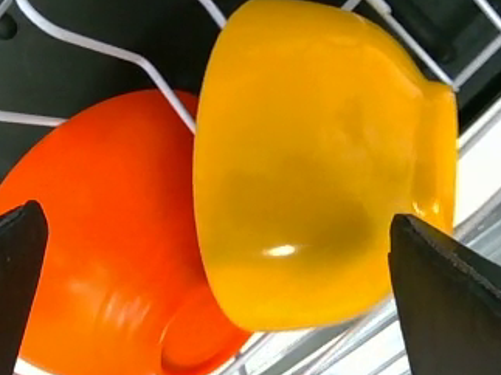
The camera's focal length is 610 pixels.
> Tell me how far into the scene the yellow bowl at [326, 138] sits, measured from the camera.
15.9 centimeters.
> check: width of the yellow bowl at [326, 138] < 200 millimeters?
Yes.
